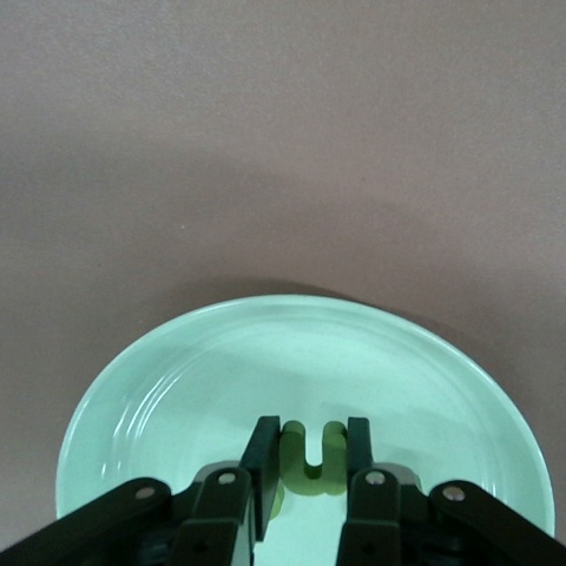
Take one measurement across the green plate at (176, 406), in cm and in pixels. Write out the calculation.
Real span ≈ 16.1 cm
Edge pixels: (82, 402), (522, 418)
Apparent span = √((522 - 82)² + (418 - 402)²) = 440 px
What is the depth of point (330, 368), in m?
0.185
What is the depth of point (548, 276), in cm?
17.6
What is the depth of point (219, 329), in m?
0.173
